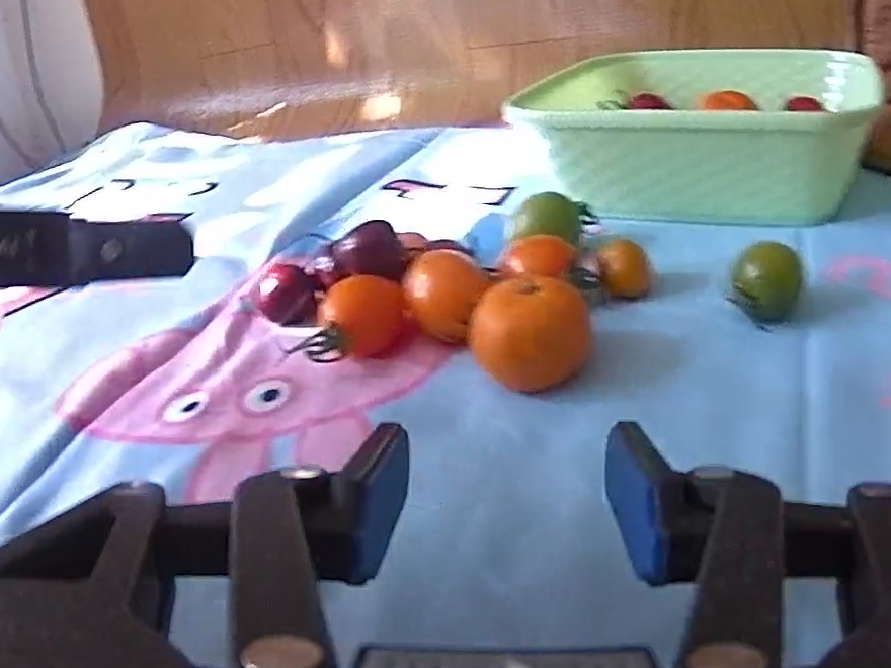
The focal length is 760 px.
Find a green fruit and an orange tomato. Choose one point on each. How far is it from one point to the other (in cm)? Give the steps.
Green fruit: at (765, 281), depth: about 23.6 cm
Orange tomato: at (530, 327), depth: about 22.4 cm
Gap in the image plane: about 7.9 cm
Depth gap = 23.6 - 22.4 = 1.2 cm
Straight-line distance = sqrt(gap in the image plane^2 + depth gap^2) = sqrt(7.9^2 + 1.2^2) = 8.0 cm
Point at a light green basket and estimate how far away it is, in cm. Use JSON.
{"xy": [710, 167], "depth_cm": 30.7}
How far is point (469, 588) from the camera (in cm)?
16.6
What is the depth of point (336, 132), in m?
0.579
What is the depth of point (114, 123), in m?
0.706
